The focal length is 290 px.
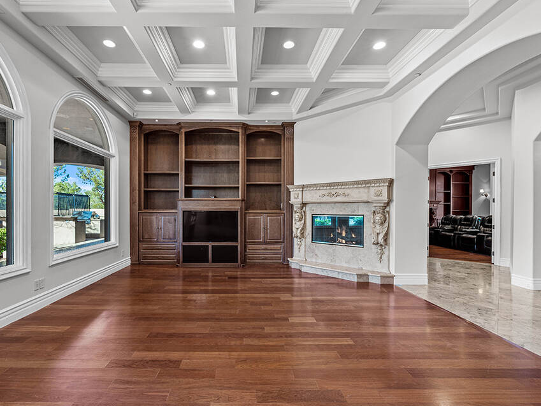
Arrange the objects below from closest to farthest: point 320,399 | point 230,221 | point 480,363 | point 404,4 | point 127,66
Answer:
point 320,399 < point 480,363 < point 404,4 < point 127,66 < point 230,221

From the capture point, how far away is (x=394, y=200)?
4580mm

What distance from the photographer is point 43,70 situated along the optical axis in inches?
115

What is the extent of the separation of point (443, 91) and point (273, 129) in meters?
2.95

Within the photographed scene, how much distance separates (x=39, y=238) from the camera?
2.83m

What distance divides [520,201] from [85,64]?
20.6 ft

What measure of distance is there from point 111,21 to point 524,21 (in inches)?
144

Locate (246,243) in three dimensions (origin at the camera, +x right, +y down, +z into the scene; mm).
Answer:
(-524, 838, 5706)

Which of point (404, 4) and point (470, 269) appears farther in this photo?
point (470, 269)

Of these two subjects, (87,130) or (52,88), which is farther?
(87,130)

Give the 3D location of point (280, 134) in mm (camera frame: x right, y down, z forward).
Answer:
(155, -1417, 6104)

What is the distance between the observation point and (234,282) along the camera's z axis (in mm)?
4305

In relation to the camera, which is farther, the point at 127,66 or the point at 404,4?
the point at 127,66

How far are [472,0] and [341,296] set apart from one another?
328 cm

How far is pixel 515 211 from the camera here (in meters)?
4.70

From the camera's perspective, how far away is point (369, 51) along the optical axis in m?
3.72

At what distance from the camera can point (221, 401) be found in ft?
5.29

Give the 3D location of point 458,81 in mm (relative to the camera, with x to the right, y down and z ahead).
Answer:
(2117, -1380, 3598)

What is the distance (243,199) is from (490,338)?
4.04 metres

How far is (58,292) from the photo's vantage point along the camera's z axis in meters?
3.14

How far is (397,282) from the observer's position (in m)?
4.51

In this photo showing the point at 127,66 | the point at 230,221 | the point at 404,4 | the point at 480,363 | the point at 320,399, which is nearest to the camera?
the point at 320,399

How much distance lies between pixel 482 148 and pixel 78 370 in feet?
26.1
